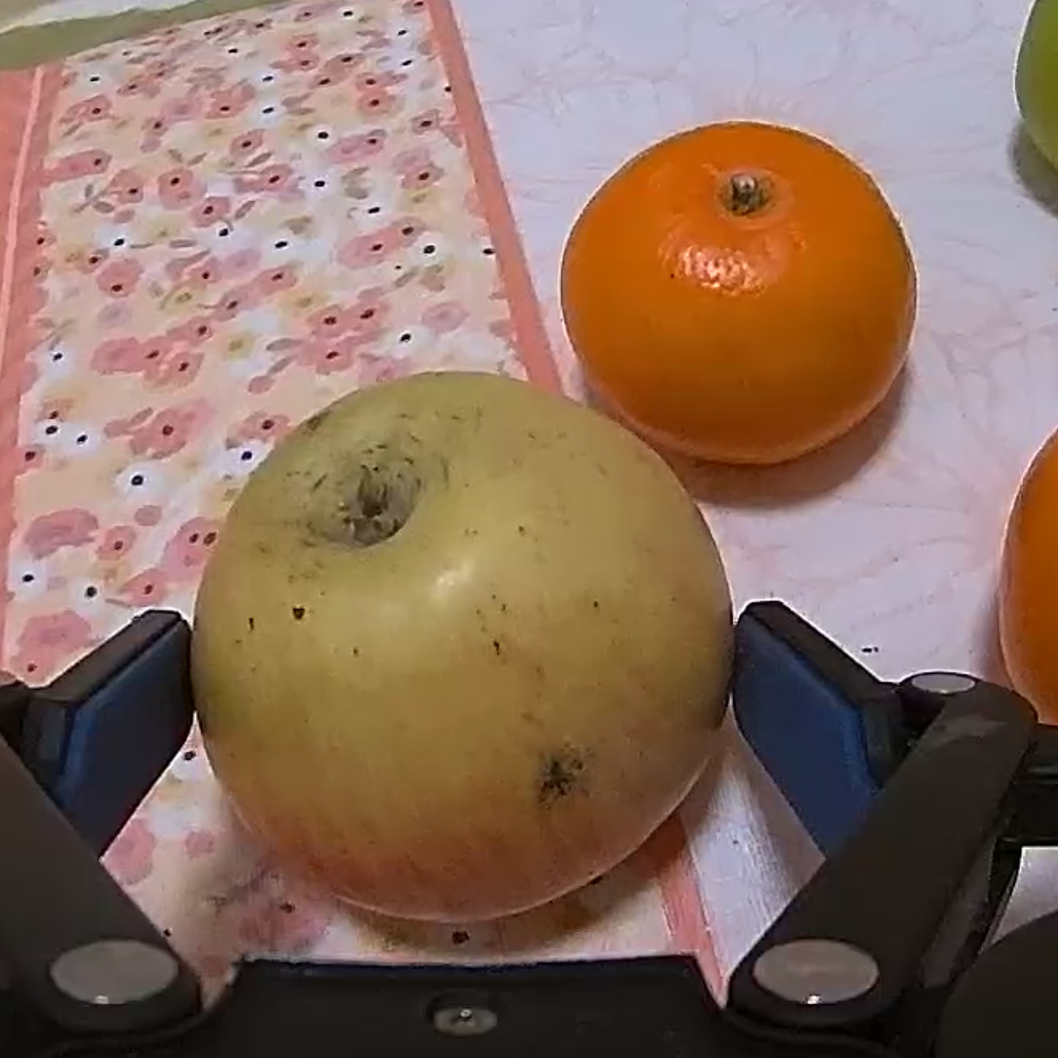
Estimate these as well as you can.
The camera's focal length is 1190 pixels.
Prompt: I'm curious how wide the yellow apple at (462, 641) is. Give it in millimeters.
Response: 64 millimeters

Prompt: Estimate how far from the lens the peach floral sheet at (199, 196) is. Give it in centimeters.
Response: 26.9 centimeters

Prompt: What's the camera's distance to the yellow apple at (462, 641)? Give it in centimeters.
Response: 12.2 centimeters

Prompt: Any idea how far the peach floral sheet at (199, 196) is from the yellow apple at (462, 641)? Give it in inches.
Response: 6.8 inches

